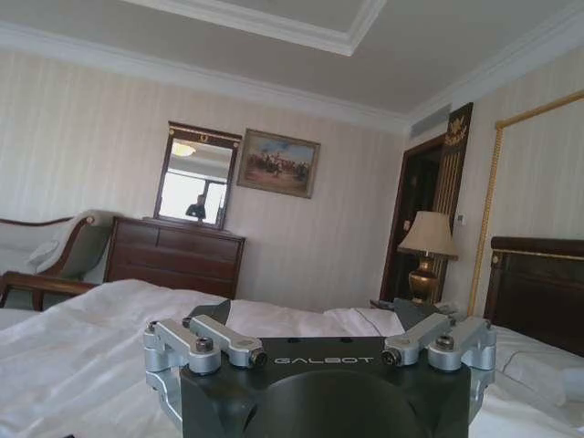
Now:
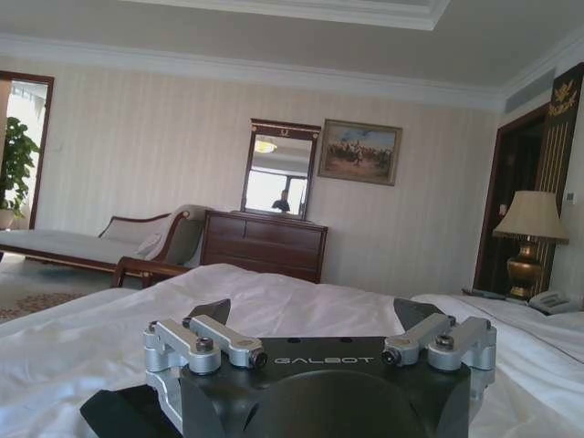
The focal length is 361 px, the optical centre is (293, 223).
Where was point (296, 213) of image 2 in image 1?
[213, 221]
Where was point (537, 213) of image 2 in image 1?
[434, 232]
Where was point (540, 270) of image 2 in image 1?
[435, 283]
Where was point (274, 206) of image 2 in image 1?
[189, 213]
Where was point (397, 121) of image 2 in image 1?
[315, 137]
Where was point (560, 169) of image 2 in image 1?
[453, 193]
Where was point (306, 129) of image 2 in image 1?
[226, 137]
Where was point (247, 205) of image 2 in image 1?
[161, 212]
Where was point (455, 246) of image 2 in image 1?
[365, 258]
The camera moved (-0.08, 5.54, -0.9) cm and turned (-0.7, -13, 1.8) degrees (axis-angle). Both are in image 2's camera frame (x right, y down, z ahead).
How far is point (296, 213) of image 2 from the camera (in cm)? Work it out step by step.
In image 1: (213, 221)
Lens distortion: small
Without the rotation = (213, 221) rotated by (0.7, 13, -1.8) degrees = (296, 218)
Parallax in y = 218 − 213 = 5 px, too small to triangulate
Estimated depth ≈ 371.7 cm
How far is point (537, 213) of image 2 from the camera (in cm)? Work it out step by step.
In image 1: (434, 232)
Lens distortion: small
Without the rotation = (434, 232) rotated by (0.7, 13, -1.8) degrees = (540, 222)
Parallax in y = 222 − 213 = 9 px, too small to triangulate
Estimated depth ≈ 227.5 cm
